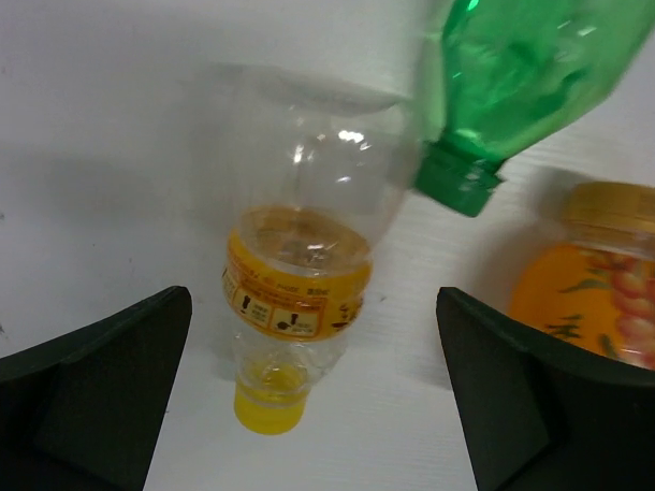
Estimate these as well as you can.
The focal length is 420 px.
If you measured straight from the yellow cap near (270, 413) to the point at (97, 418) with a ruler, what would you get? (Unit: cm) about 9.7 cm
Say the depth of the point at (564, 485). (Unit: cm) about 7.3 cm
Report the depth value at the yellow cap near (270, 413). (Unit: cm) about 17.8 cm
Depth reading at the point at (127, 101)? (Unit: cm) about 17.1 cm
Can you estimate how far the point at (127, 101) is from the point at (623, 152)? (Unit: cm) about 21.7 cm
